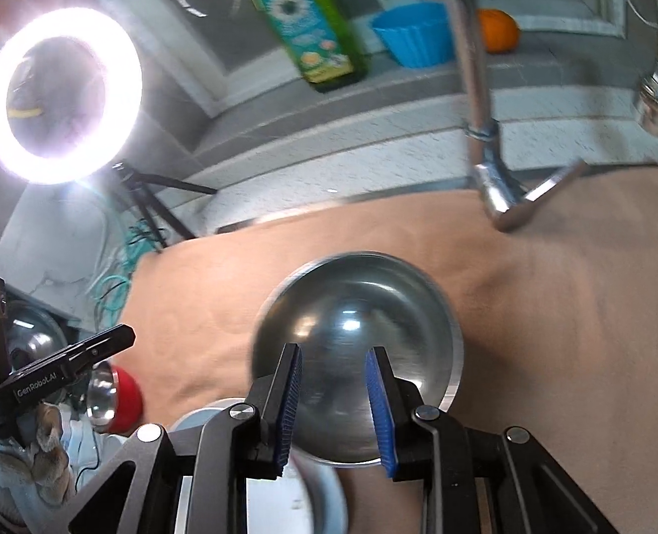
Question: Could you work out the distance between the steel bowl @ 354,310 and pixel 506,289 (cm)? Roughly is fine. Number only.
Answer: 13

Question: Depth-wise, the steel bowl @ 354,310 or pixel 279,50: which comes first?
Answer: steel bowl @ 354,310

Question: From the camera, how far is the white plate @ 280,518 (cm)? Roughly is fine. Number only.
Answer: 19

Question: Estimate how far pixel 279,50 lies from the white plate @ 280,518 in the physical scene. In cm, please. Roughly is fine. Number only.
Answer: 61

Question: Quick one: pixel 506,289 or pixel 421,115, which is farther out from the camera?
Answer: pixel 421,115

